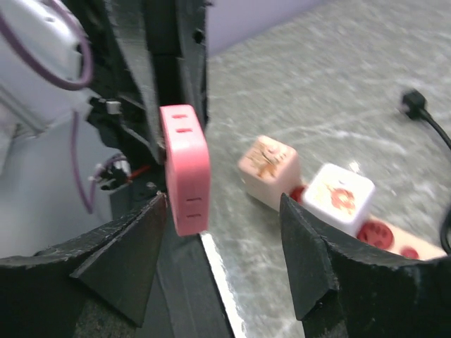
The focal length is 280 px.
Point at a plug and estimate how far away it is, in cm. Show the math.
Location: (414, 102)
Edge pixels: (410, 90), (415, 119)
Apparent size = √((415 − 410)² + (119 − 90)²) = 29 px
Physical size ≈ 4.3 cm
Depth = focal length × physical size / apparent size = 280 × 4.3 / 29 = 41.5 cm
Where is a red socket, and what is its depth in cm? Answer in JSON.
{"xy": [375, 234], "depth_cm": 29.9}
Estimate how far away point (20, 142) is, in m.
0.69
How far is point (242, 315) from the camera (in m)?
0.32
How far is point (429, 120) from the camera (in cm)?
38.1
